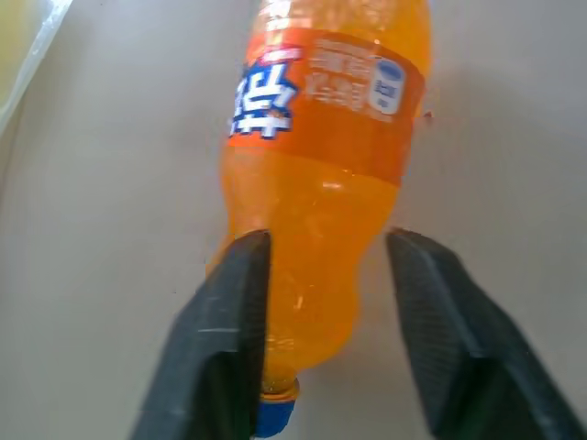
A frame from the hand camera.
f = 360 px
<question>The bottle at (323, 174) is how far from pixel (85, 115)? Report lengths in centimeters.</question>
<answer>I'd say 15.8 cm.</answer>
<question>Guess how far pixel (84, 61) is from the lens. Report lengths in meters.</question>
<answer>Approximately 0.199 m.</answer>
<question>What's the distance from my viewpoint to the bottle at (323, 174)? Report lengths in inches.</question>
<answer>The bottle at (323, 174) sits about 4.2 in away.</answer>
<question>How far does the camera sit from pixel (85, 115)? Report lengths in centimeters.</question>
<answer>Close to 19.6 cm.</answer>
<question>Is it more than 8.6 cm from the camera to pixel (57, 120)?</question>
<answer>yes</answer>
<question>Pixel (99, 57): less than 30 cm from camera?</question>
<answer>yes</answer>
